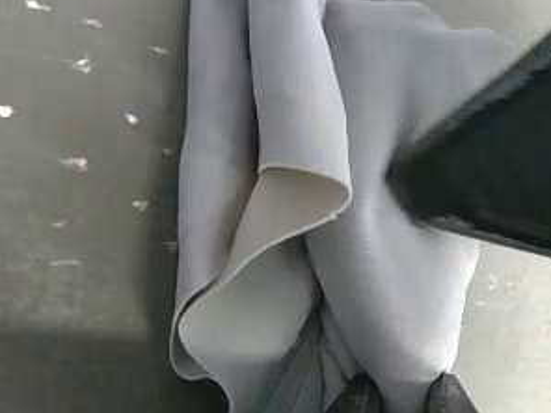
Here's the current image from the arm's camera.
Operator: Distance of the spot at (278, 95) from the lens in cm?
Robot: 11.3
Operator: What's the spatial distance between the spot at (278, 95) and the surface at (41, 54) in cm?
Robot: 3.2
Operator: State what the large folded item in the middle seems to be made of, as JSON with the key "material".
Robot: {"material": "fabric"}
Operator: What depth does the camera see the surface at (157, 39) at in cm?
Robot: 11.8
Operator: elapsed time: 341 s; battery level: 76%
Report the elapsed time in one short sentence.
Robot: The elapsed time is 341 s.
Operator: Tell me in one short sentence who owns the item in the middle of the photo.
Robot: I can't tell from the photo who owns it.
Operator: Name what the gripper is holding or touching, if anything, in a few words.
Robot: grey fabric
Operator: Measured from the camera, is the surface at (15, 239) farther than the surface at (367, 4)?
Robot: no
